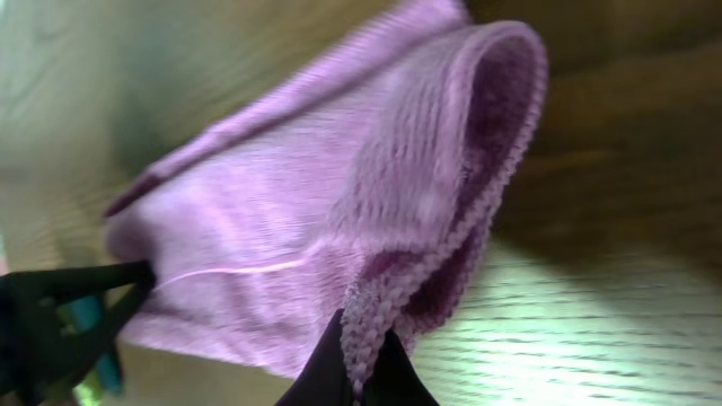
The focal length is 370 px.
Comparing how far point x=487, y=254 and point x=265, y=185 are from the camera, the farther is point x=265, y=185.
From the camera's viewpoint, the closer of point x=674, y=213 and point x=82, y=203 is point x=674, y=213.
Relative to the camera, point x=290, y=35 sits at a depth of 156 millimetres.
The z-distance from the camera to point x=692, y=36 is 81 millimetres.
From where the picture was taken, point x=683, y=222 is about 86 millimetres away.
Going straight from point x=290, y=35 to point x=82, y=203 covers 327 millimetres.
